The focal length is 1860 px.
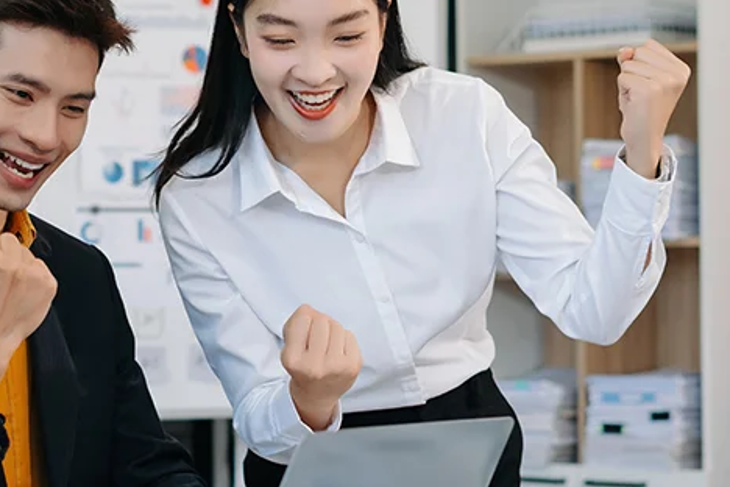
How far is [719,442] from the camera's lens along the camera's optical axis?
4.70 m

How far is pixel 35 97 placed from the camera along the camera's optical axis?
2304mm

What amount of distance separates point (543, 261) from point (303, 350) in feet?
2.14

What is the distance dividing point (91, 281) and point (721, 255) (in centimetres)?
252

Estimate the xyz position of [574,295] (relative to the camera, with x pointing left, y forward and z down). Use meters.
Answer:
(-0.28, 2.54, 0.07)

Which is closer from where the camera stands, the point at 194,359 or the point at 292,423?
the point at 292,423

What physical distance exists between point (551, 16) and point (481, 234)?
8.17 ft

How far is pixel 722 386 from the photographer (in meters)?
4.71

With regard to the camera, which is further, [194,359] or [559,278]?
[194,359]

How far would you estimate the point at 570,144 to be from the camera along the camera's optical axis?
17.2 feet

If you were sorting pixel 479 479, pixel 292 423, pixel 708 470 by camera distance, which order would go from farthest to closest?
1. pixel 708 470
2. pixel 292 423
3. pixel 479 479

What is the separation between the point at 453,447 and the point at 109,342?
90cm

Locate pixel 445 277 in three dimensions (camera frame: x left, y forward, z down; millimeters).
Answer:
(-112, 2612, 47)

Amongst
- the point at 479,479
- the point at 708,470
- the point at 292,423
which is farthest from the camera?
the point at 708,470

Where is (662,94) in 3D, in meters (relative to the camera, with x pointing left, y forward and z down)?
(-0.36, 2.30, -0.18)

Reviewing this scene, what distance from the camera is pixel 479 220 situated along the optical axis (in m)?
2.64

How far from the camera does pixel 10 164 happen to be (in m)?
2.30

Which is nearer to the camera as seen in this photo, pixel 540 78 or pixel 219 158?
pixel 219 158

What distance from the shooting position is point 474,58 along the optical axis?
505 centimetres

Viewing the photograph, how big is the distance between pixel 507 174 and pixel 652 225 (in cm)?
32

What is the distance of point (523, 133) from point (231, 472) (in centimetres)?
306

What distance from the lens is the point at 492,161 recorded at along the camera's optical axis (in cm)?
265

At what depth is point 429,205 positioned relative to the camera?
2.62 meters
